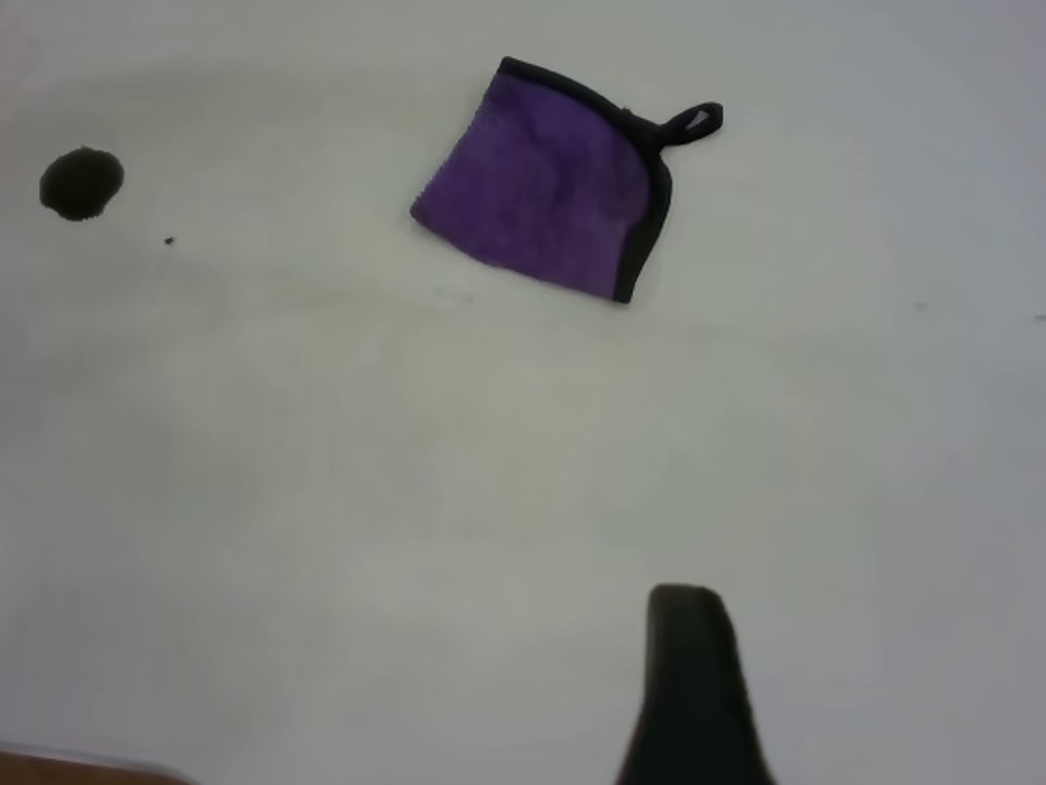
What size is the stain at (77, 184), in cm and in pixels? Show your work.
Physical span ~ 4.2 cm
Opposite edges: (56, 213), (103, 152)
Span in pixels = sqrt((103 - 56)**2 + (213 - 152)**2) = 77 px
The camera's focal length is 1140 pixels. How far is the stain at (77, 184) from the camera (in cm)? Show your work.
Depth = focal length * physical span / span in pixels = 1140 * 4.2 / 77 = 62.2 cm
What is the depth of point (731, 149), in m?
0.61
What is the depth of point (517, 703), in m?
0.46
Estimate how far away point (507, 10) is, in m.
0.66
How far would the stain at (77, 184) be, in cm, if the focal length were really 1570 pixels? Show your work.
Depth = focal length * physical span / span in pixels = 1570 * 4.2 / 77 = 85.6 cm
